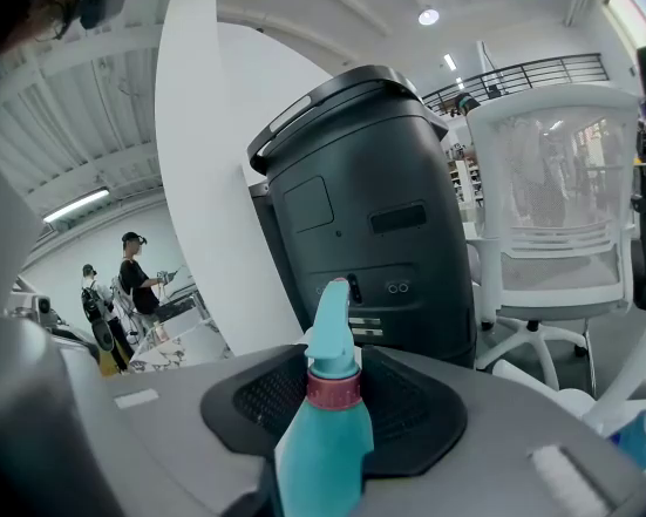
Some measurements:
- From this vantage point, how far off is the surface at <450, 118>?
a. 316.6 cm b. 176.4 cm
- a. 316.6 cm
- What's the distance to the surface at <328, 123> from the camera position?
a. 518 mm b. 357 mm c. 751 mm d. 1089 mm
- b. 357 mm
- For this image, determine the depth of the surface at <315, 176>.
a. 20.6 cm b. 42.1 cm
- b. 42.1 cm
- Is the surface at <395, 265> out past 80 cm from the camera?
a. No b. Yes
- a. No
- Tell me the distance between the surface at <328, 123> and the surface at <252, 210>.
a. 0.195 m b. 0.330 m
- b. 0.330 m
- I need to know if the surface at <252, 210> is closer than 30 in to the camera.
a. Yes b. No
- a. Yes
